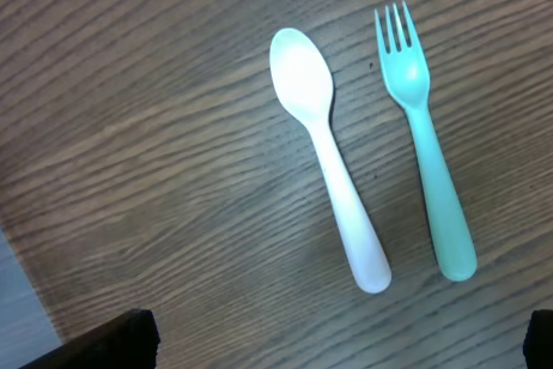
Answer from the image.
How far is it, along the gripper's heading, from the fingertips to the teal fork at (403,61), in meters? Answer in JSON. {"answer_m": 0.155}
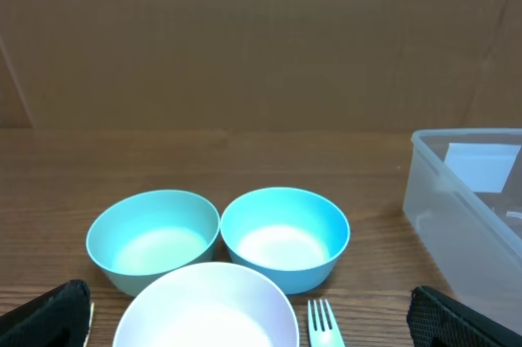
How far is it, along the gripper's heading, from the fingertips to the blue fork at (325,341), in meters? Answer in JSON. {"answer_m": 0.098}
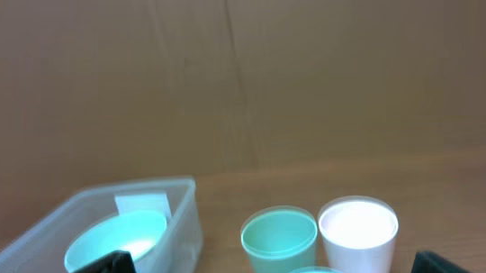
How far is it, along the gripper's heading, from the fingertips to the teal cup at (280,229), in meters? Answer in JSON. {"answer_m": 0.201}
